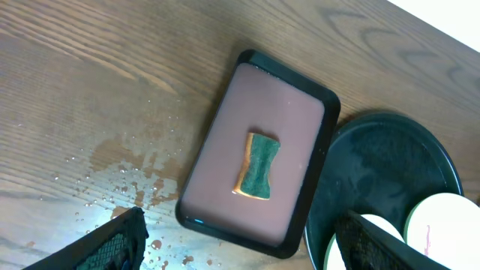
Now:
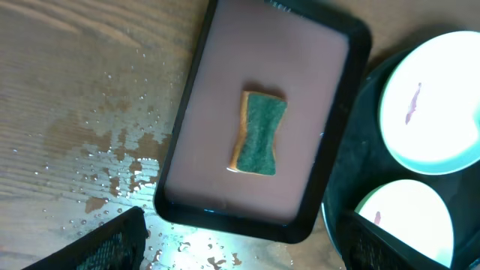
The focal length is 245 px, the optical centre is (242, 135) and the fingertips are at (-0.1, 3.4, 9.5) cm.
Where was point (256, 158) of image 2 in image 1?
[255, 183]
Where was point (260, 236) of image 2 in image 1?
[255, 251]
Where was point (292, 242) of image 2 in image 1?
[281, 257]
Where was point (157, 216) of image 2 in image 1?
[170, 228]
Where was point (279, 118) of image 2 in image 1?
[274, 154]
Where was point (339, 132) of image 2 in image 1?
[318, 169]
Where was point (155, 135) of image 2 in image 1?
[178, 160]
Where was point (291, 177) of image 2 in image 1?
[281, 203]
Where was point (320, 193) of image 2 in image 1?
[304, 217]
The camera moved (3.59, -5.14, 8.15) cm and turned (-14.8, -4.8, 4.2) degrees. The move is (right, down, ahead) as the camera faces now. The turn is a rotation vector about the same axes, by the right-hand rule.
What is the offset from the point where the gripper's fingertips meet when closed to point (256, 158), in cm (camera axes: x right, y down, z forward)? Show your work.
Match in image 1: (255, 183)
Lens distortion: small
Without the rotation = (255, 183) rotated by (14.8, 4.8, -4.2) degrees = (277, 117)
Shift in y = 117 − 158 = -41 px
Pixels from centre = 117 − 135 = -18 px
Depth = (focal length × move down − pixels from centre × move ahead) ÷ shift = (245 × (-5.14) − (-18) × 8.15) ÷ (-41) = (-1259.3 − (-146.7)) ÷ (-41) = -1112.6 ÷ (-41) = 27.1 cm
Right of the camera = (x − centre x) × depth ÷ focal length = (256 − 242) × 27.1 ÷ 245 = 1.5 cm
Down from the camera = (y − centre y) × depth ÷ focal length = (158 − 135) × 27.1 ÷ 245 = 2.5 cm
From the fingertips = (right, down, depth) − fingertips = (1.5, 2.5, 27.1) − (-0.1, 3.4, 9.5) = (1.6, -0.9, 17.6) cm
If I closed now, would that point be between the fingertips? no
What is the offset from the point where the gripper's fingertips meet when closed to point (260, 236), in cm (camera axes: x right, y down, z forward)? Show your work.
Match in image 1: (255, 251)
Lens distortion: small
Without the rotation = (255, 251) rotated by (14.8, 4.8, -4.2) degrees = (280, 179)
Shift in y = 179 − 236 = -57 px
Pixels from centre = 179 − 135 = 44 px
Depth = (focal length × move down − pixels from centre × move ahead) ÷ shift = (245 × (-5.14) − 44 × 8.15) ÷ (-57) = (-1259.3 − 358.6) ÷ (-57) = -1617.9 ÷ (-57) = 28.4 cm
Right of the camera = (x − centre x) × depth ÷ focal length = (260 − 242) × 28.4 ÷ 245 = 2.1 cm
Down from the camera = (y − centre y) × depth ÷ focal length = (236 − 135) × 28.4 ÷ 245 = 11.7 cm
From the fingertips = (right, down, depth) − fingertips = (2.1, 11.7, 28.4) − (-0.1, 3.4, 9.5) = (2.2, 8.3, 18.9) cm
If I closed now, would that point be between the fingertips? no
